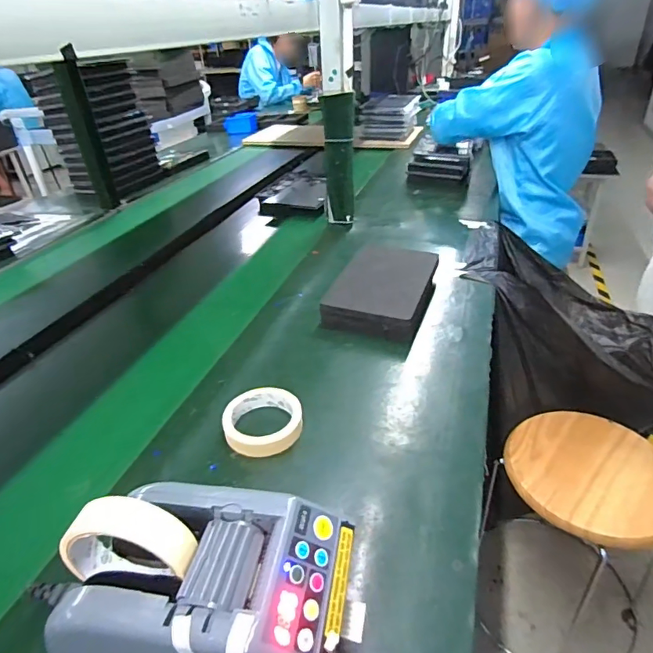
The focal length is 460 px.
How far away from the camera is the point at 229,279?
38.11 inches

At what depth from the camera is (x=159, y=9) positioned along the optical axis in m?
0.482

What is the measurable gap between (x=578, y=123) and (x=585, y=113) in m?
0.034

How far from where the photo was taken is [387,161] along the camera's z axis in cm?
165.3

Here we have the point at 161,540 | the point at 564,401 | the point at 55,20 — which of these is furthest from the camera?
the point at 564,401

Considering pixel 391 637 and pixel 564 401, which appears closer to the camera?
pixel 391 637

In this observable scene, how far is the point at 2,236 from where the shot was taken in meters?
1.076

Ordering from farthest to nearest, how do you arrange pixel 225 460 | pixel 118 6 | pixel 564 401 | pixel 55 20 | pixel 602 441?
pixel 564 401 → pixel 602 441 → pixel 225 460 → pixel 118 6 → pixel 55 20

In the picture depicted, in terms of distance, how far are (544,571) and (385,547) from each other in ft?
2.999

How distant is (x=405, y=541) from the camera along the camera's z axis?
1.507 ft

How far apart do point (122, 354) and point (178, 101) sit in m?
1.885

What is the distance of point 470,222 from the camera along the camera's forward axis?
1.117m

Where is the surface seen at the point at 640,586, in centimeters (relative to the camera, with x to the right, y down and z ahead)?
(70.3, 58.1, 103.2)

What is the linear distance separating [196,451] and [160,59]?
2.159 metres

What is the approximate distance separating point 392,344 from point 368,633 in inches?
16.25

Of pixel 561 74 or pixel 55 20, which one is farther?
pixel 561 74

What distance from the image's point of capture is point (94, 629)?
302mm

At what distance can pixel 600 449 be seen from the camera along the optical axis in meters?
0.888

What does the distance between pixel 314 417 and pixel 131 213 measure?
1.068m

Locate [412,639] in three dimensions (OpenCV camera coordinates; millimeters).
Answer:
(72, 263, 388)

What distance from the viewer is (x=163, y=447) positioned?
1.822 feet

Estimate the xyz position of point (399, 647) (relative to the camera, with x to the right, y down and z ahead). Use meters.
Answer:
(0.061, 0.267, 0.383)
